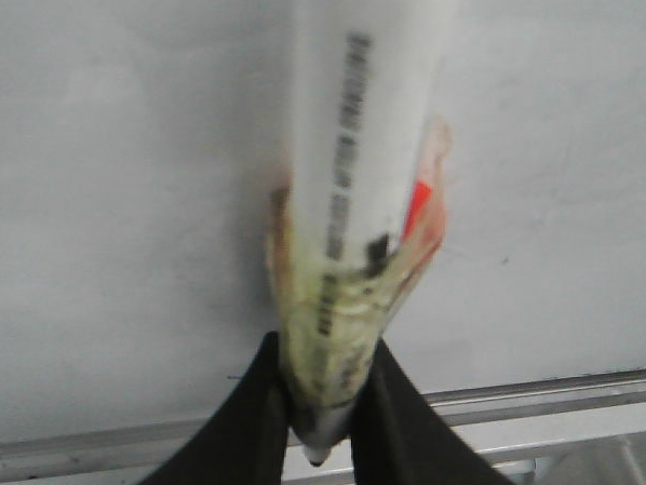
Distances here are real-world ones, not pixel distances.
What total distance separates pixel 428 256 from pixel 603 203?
0.131 ft

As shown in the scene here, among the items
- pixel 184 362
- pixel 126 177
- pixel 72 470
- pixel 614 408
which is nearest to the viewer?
pixel 126 177

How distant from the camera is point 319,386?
0.090 meters

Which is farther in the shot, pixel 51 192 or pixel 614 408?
pixel 614 408

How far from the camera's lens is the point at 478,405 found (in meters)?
0.182

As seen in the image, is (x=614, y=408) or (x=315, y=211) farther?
(x=614, y=408)

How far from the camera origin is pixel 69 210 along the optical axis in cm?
8.9

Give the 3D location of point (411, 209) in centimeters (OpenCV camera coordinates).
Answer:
(1.3, -0.5, 8.1)

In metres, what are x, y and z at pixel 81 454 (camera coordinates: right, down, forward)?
(-0.073, 0.064, 0.166)

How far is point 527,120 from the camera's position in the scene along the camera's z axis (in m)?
0.088

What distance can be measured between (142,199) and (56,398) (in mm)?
82

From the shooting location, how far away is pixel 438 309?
13.2 cm

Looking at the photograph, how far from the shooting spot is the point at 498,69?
79 millimetres

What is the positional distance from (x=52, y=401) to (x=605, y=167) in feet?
0.467

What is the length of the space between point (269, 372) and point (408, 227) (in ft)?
0.120

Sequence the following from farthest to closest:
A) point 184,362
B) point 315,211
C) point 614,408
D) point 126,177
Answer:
point 614,408 → point 184,362 → point 126,177 → point 315,211

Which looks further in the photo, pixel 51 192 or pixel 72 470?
pixel 72 470

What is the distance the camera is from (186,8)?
0.065 meters

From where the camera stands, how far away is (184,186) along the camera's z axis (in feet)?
0.288

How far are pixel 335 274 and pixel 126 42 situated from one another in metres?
0.040

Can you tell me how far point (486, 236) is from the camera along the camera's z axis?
0.111 m

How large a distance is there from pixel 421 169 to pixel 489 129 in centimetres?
1.3

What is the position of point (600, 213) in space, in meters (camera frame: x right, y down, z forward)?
(0.057, -0.006, 0.110)
